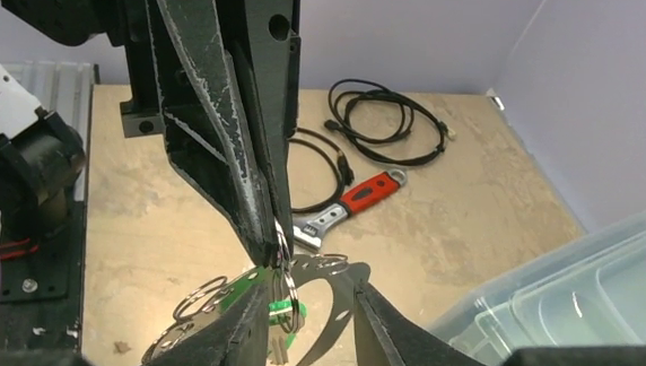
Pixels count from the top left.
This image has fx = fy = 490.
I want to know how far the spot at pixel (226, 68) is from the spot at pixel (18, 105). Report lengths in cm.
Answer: The segment joining the spot at pixel (226, 68) and the spot at pixel (18, 105) has a length of 36.3 centimeters.
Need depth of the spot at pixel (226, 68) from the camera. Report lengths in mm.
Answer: The spot at pixel (226, 68) has a depth from the camera of 168 millimeters.
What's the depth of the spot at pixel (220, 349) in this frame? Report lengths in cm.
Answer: From where the picture was taken, the spot at pixel (220, 349) is about 8.3 centimeters away.
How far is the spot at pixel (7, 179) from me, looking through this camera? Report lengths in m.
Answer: From where the picture was taken, the spot at pixel (7, 179) is about 0.440 meters away.
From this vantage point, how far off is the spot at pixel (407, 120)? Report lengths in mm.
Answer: From where the picture was taken, the spot at pixel (407, 120) is about 846 millimeters away.
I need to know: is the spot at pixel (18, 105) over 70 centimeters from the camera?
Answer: no
